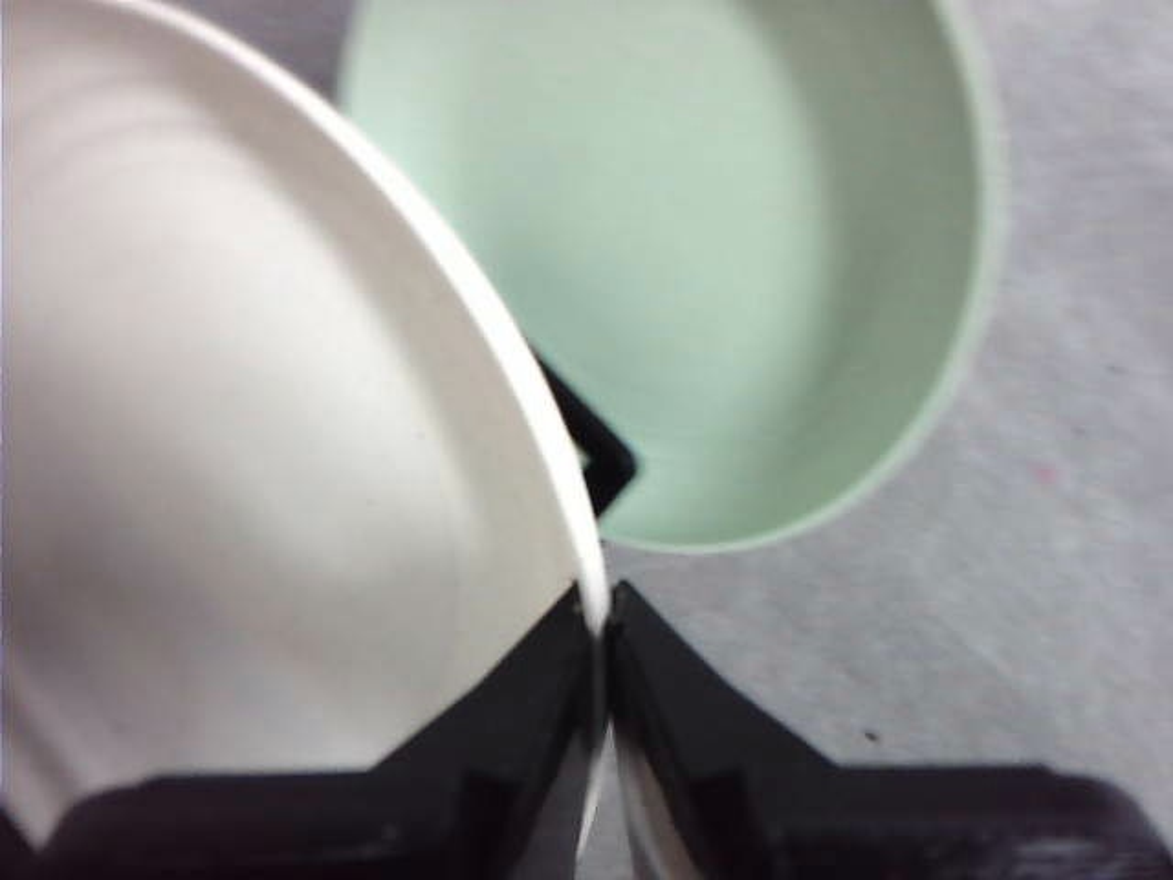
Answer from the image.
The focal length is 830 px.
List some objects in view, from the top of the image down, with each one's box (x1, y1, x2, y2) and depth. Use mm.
1. light green bowl: [343, 0, 999, 550]; 232 mm
2. black plastic part: [539, 358, 636, 517]; 241 mm

